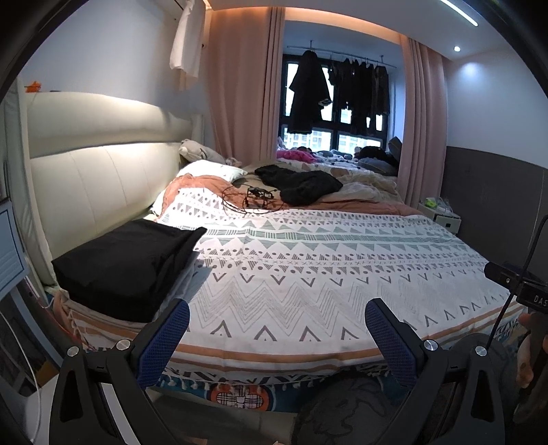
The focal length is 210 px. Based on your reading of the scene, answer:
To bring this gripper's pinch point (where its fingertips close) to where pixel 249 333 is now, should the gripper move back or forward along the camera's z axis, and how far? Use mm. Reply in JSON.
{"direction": "forward", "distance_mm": 241}

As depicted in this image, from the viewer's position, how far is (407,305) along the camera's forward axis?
0.457 meters

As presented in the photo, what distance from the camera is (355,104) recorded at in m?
2.012

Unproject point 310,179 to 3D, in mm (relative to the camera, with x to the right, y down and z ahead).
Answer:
(245, -393, 1365)

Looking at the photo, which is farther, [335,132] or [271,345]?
[335,132]

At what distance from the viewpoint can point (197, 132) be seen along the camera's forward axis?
1.693 m

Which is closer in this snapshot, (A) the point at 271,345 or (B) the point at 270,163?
(A) the point at 271,345

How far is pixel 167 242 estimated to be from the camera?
1.560 ft

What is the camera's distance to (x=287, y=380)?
1.097 feet

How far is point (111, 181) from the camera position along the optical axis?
0.708 m

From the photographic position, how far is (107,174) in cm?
68.0

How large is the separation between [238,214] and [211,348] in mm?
794

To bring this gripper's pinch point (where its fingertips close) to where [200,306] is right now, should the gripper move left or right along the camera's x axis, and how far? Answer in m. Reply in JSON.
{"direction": "left", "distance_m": 0.162}

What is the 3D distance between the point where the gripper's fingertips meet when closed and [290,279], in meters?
0.435

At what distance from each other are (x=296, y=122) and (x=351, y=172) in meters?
0.811

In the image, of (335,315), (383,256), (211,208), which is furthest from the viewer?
(211,208)

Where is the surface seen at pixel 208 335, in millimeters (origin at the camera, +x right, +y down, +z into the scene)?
(-125, 186, 355)

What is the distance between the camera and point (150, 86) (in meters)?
1.015

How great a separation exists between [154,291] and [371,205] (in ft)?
4.409

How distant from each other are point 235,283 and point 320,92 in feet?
7.722

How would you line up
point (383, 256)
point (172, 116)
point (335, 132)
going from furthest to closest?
1. point (335, 132)
2. point (172, 116)
3. point (383, 256)

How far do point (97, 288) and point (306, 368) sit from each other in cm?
40.0

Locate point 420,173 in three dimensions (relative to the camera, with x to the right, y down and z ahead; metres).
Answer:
(1.516, -0.671, 1.712)

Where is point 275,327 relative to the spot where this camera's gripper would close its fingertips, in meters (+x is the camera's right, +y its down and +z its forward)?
(0.004, 0.144, 0.265)

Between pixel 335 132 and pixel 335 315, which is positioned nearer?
pixel 335 315

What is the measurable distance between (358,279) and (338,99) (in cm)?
255.1

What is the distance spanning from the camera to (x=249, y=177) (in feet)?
4.890
